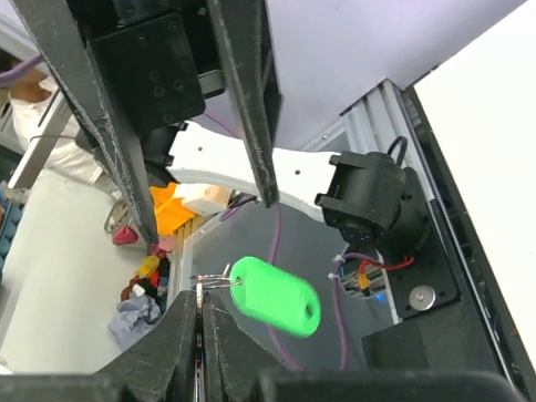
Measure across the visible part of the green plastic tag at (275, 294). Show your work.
Physical span ~ 1.9 cm
Endpoints: (264, 321), (285, 273)
Apparent span = sqrt((285 - 264)**2 + (321 - 273)**2) = 52 px
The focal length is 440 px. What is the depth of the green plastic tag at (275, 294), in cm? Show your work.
Distance from the camera = focal length * physical span / apparent span = 440 * 1.9 / 52 = 16.1 cm
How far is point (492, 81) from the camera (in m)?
0.527
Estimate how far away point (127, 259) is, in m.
2.861
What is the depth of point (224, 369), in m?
0.081
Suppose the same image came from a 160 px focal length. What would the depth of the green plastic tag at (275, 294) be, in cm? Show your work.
Distance from the camera = focal length * physical span / apparent span = 160 * 1.9 / 52 = 5.8 cm
